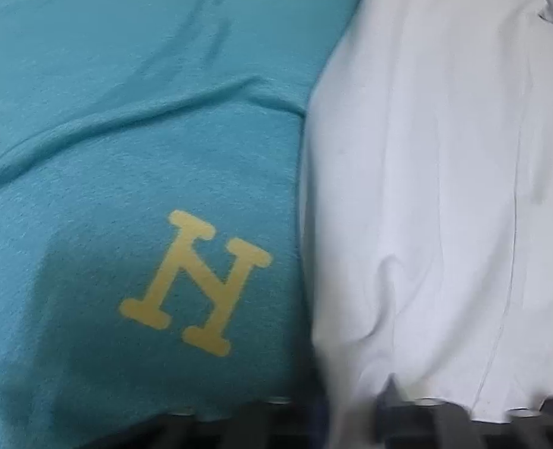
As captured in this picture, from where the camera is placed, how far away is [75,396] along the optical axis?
12.9cm

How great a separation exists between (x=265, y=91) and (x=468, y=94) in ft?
0.442

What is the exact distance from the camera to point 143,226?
15.4 cm

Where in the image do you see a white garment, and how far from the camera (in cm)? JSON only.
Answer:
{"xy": [444, 172], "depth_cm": 21.2}

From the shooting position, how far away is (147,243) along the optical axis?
15.3 cm

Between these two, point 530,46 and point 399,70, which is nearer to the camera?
point 399,70

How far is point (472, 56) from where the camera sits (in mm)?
262

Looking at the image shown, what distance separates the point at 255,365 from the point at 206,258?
0.139ft

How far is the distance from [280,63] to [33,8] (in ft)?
0.407

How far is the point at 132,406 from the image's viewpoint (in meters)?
0.135

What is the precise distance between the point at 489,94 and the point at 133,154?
0.723 ft

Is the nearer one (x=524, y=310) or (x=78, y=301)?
(x=78, y=301)

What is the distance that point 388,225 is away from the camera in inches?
7.05

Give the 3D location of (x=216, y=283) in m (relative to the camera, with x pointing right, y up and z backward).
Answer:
(-0.022, -0.021, -0.158)

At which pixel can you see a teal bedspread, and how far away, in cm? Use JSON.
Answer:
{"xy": [81, 160], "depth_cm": 15.3}

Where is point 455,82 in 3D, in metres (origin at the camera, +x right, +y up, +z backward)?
(0.105, 0.089, -0.243)

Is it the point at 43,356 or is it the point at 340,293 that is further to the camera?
the point at 340,293

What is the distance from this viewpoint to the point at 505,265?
0.209m

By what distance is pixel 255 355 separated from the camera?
15.6cm
